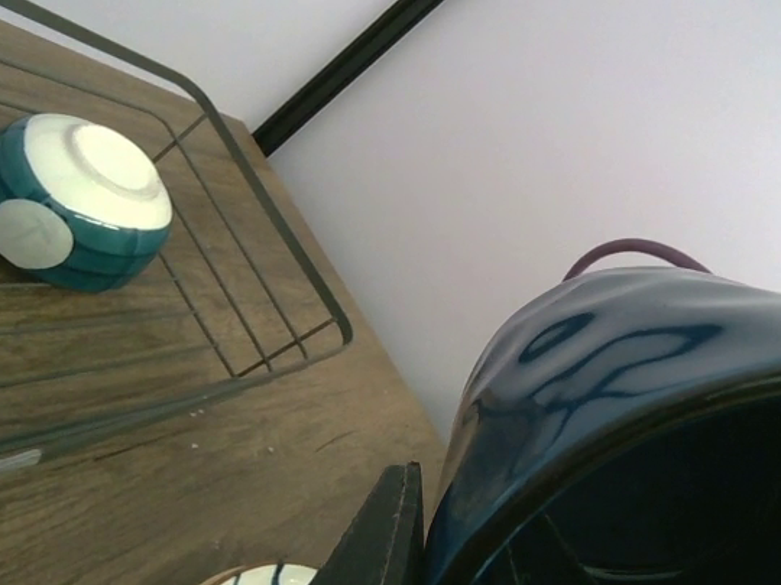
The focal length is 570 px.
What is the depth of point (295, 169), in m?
0.829
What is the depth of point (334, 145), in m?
0.809
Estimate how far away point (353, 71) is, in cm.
77.9
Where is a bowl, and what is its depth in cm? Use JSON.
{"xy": [74, 207], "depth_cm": 31.6}
